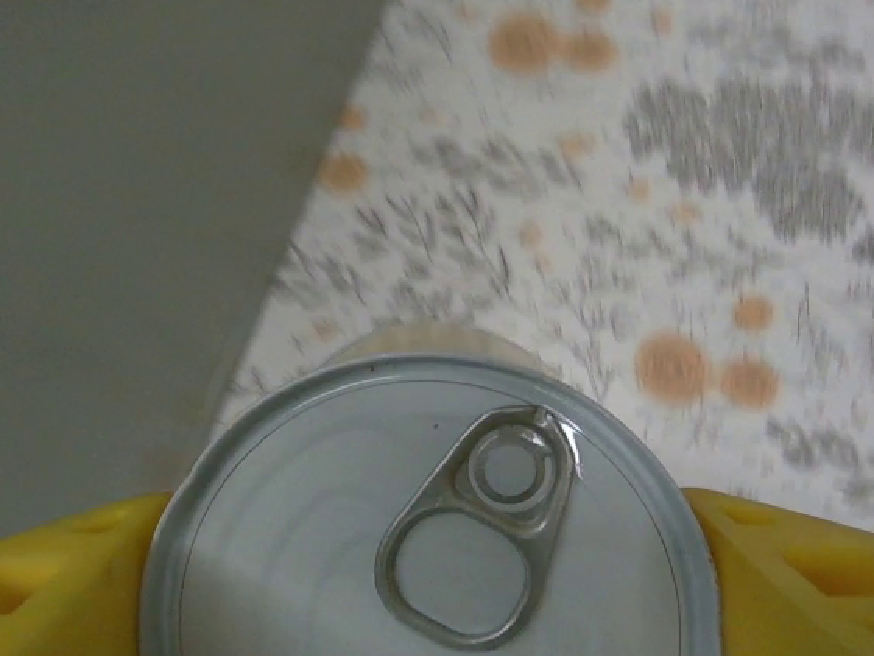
Report the depth value at the plain-lidded tin. Answer in a sentence. The plain-lidded tin has a depth from the camera of 81 millimetres.
How wide is the pale pull-tab lid at pixel (463, 558), so I know how far to open the claw? Answer in a sentence. Edge to edge, the pale pull-tab lid at pixel (463, 558) spans 19 millimetres.
Length of the straight line joining the pale pull-tab lid at pixel (463, 558) and the plain-lidded tin at pixel (262, 574)? Answer in a sentence. The segment joining the pale pull-tab lid at pixel (463, 558) and the plain-lidded tin at pixel (262, 574) has a length of 27 millimetres.
